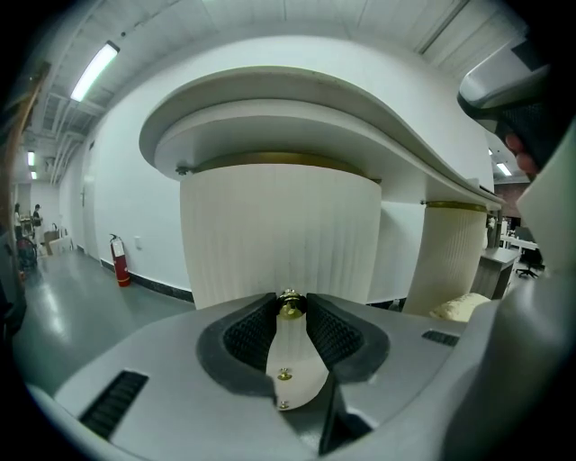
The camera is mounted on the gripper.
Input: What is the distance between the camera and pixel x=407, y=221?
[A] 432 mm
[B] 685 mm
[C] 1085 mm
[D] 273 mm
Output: [B]
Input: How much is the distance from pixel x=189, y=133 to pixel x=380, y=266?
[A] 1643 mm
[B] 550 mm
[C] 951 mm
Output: [C]
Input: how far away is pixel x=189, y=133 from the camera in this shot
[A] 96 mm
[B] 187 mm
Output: [A]
